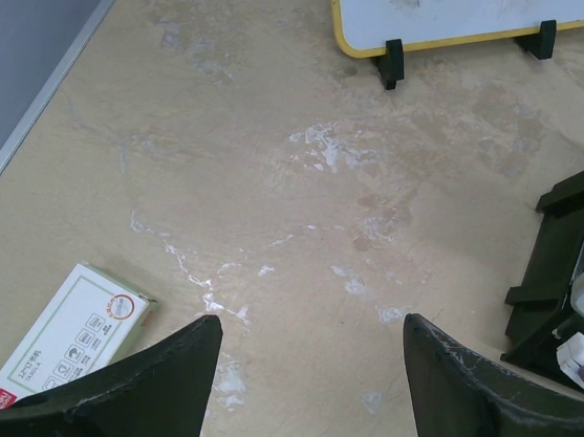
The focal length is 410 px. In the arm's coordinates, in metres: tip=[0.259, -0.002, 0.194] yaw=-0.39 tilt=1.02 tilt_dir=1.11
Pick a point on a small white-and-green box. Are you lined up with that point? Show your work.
Small white-and-green box: at (71, 330)
Going straight down, the gripper lands at: (295, 329)
Offset right in the image ≈ -0.150 m
Offset up in the image ≈ -0.002 m
Image right, in the arm's axes = (cos(yaw), sin(yaw)) = (cos(-0.39), sin(-0.39)) = (0.925, -0.380)
Image up, in the arm's axes = (-sin(yaw), cos(yaw)) = (0.380, 0.925)
Move = offset right * image right + offset up * image up = -0.150 * (0.925, -0.380) + (-0.002) * (0.380, 0.925) = (-0.140, 0.055) m
Goal = tip + move = (0.259, -0.002) + (-0.140, 0.055) = (0.119, 0.053) m
Length of the move = sqrt((-0.140)^2 + 0.055^2) = 0.150 m
Lined up (within 0.02 m)? 0.150 >= 0.02, so no
